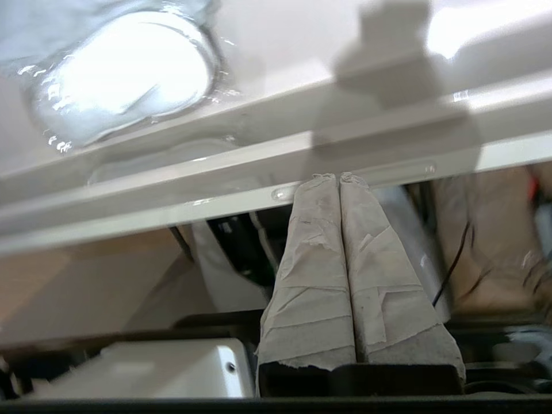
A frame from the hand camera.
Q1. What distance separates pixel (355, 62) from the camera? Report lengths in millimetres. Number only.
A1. 407

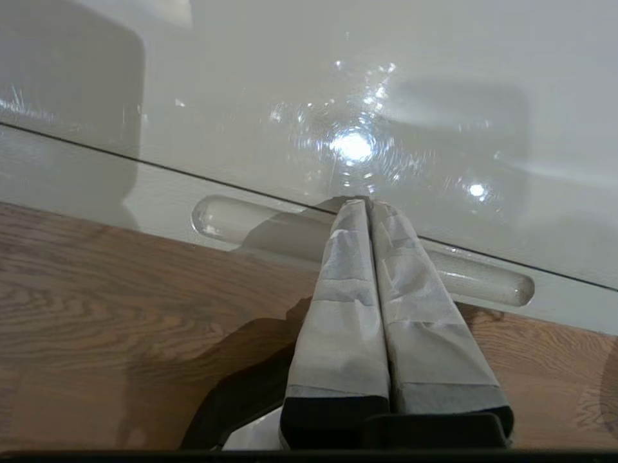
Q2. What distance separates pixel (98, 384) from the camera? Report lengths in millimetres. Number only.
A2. 735

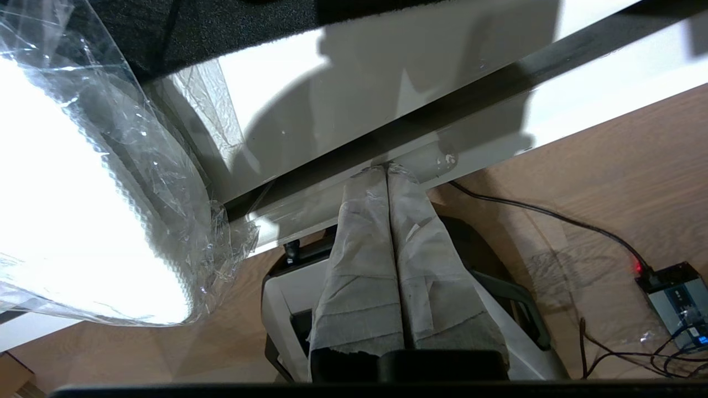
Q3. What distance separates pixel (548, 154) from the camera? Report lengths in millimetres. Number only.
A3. 666

